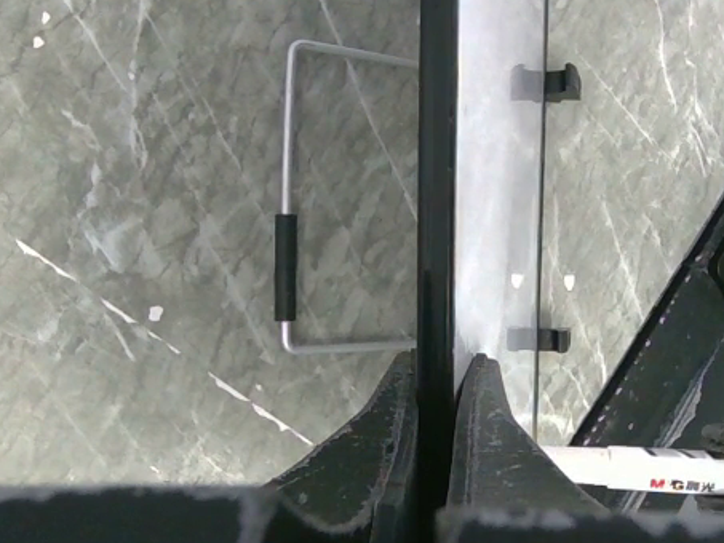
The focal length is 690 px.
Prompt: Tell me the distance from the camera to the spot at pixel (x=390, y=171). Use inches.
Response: Depth: 14.7 inches.

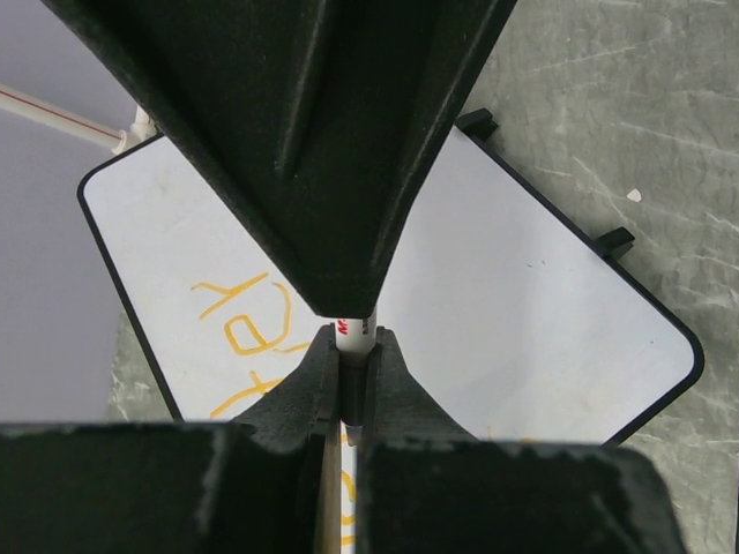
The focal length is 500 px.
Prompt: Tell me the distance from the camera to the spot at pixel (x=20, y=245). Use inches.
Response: Depth: 23.4 inches.

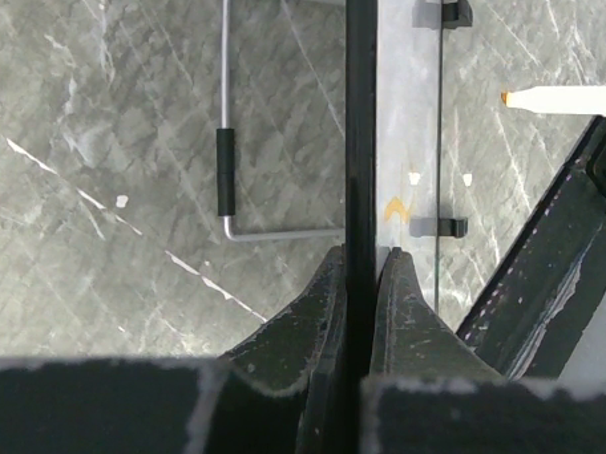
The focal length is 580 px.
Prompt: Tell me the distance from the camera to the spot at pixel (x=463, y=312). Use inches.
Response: Depth: 17.5 inches.

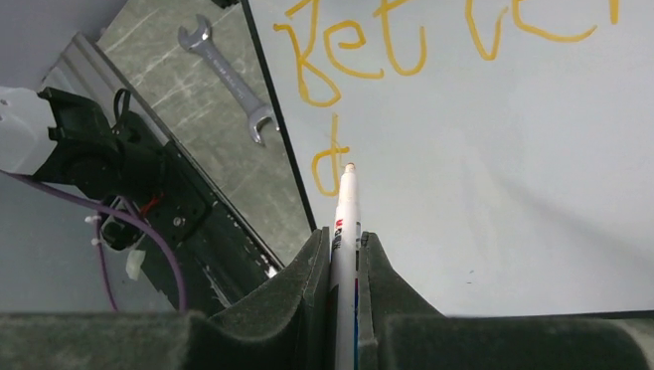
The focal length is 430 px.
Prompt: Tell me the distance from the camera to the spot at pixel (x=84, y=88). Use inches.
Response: Depth: 25.4 inches.

